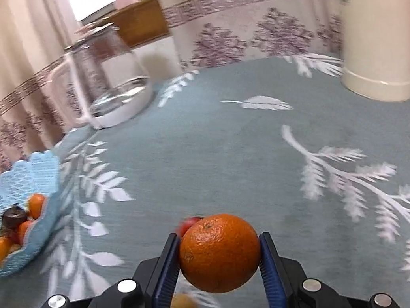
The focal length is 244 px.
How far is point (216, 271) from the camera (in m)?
0.099
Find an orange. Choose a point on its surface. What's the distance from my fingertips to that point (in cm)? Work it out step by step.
Where the fingertips would meet: pixel (221, 244), depth ≈ 12.9 cm
Orange: pixel (219, 253), depth ≈ 9.9 cm
Forward = object depth − fingertip depth = 9.9 − 12.9 = -3.0 cm
Right of the fingertips ≈ -0.1 cm
Down from the fingertips ≈ -0.4 cm
Distance = √(forward² + right² + down²) = √((-3.0)² + (-0.1)² + (-0.4)²) = 3.0 cm
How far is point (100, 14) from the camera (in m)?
0.600
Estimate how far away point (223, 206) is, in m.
0.217
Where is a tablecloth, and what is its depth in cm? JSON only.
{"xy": [222, 154], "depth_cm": 27.1}
